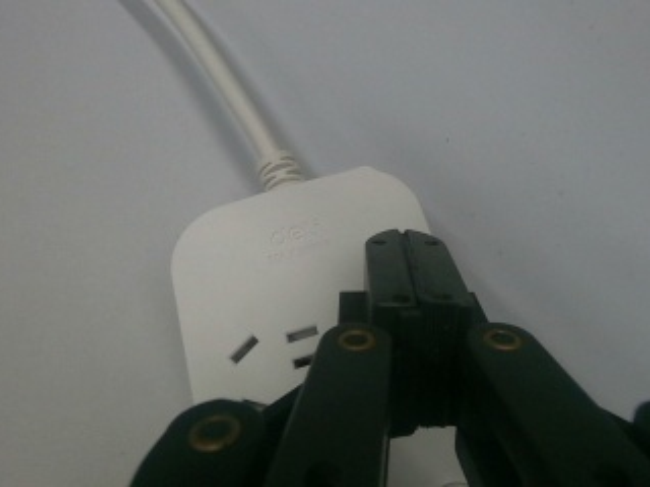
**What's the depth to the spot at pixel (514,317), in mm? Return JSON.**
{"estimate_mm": 135}

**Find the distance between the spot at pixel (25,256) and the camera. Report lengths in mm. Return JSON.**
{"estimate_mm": 152}

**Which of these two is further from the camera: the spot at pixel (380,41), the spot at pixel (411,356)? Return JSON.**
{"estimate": "spot at pixel (380,41)"}

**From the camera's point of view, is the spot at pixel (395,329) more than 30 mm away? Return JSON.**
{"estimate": true}

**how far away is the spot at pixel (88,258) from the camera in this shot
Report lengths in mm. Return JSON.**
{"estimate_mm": 150}

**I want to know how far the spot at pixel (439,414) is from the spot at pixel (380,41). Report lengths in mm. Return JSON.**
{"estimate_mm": 146}

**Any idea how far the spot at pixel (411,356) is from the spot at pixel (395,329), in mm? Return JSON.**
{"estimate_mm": 5}

